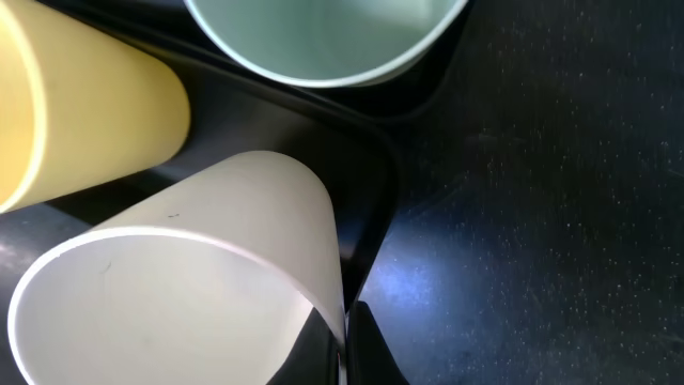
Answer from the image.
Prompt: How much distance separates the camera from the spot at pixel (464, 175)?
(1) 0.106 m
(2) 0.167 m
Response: 2

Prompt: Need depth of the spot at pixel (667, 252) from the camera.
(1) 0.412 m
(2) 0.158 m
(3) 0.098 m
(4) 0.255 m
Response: 2

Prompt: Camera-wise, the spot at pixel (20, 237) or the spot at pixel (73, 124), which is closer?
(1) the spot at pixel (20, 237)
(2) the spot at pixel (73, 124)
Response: 2

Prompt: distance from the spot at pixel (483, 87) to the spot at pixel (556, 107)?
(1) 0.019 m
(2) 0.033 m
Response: 2

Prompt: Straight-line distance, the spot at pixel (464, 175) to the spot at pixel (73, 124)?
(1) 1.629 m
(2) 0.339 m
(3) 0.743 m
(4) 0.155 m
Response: 4

